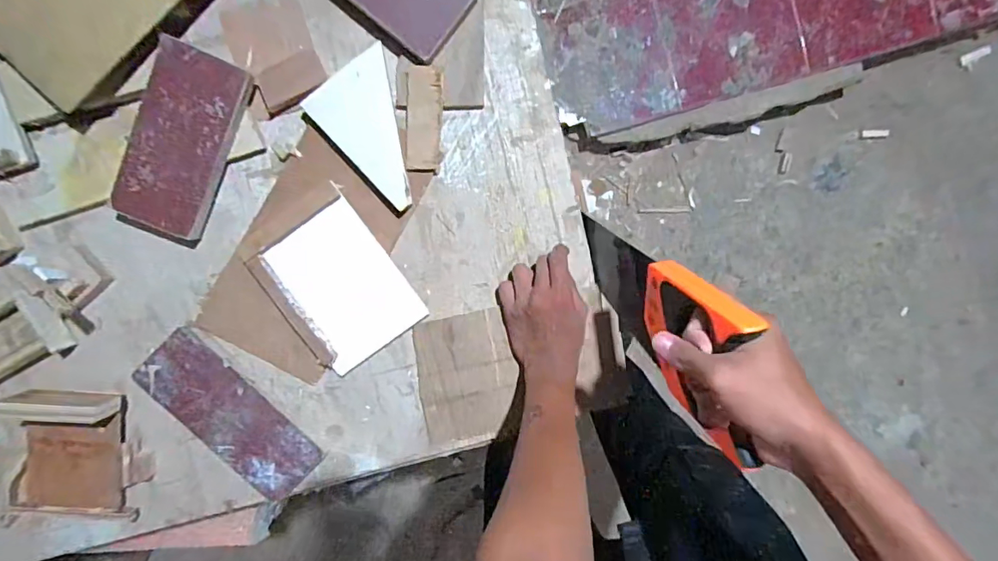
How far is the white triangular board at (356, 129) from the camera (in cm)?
53.0
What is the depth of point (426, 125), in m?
0.54
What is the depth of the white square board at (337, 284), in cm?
56.4
